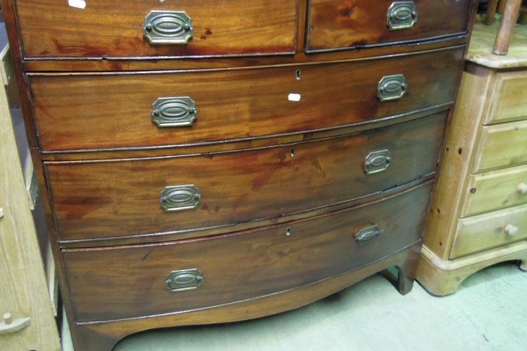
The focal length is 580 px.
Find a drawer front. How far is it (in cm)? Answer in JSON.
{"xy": [231, 101], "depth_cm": 120.2}
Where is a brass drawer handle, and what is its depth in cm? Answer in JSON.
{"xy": [168, 28], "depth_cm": 110.6}
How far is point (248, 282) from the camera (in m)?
1.42
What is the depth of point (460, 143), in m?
1.60
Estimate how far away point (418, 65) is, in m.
1.37
